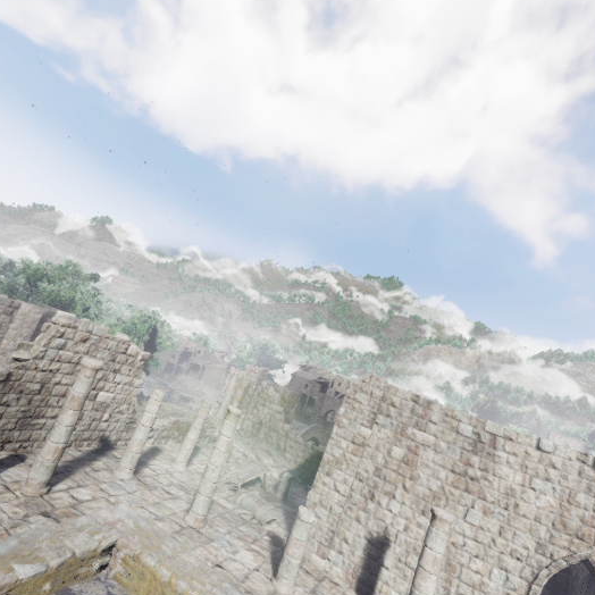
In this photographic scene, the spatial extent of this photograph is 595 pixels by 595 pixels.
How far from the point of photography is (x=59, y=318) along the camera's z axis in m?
12.6

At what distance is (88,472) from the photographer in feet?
40.8

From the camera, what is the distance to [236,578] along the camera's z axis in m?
10.0

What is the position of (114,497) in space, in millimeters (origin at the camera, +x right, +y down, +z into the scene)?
(-6026, 6603, 11531)

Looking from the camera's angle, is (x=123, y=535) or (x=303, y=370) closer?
(x=123, y=535)

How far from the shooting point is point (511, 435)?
12.3 m

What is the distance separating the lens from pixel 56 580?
7726 millimetres

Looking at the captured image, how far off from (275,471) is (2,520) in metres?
15.0

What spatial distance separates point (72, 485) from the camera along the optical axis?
11235 mm

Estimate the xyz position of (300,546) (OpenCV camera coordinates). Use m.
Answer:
(0.06, 7.34, 10.56)

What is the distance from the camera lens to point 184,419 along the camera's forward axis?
20810 mm

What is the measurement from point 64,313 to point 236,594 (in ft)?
34.5

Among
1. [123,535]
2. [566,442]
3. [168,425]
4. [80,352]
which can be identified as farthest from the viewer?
[566,442]

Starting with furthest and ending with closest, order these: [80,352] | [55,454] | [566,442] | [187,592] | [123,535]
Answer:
1. [566,442]
2. [80,352]
3. [55,454]
4. [123,535]
5. [187,592]

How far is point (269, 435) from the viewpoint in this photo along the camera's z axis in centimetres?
2459

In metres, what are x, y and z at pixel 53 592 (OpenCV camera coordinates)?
(-5.24, 6.35, 7.47)

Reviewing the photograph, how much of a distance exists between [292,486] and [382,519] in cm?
938

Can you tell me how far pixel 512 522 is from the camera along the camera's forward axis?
1153 cm

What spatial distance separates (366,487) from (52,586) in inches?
375

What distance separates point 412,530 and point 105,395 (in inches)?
496

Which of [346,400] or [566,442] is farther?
[566,442]

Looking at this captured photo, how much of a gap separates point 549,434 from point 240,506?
84495 mm

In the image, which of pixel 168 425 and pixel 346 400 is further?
pixel 168 425
